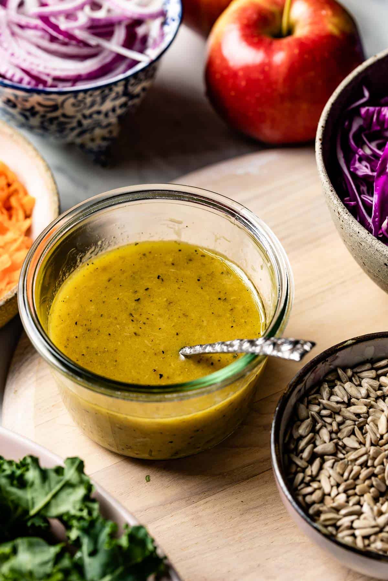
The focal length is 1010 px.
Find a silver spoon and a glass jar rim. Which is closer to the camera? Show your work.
Silver spoon: at (256, 347), depth ≈ 38.2 cm
Glass jar rim: at (152, 195), depth ≈ 44.8 cm
Compare the depths: 38.2 < 44.8
Answer: silver spoon
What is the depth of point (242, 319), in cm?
43.3
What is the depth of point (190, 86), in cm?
61.2
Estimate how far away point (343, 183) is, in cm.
46.8
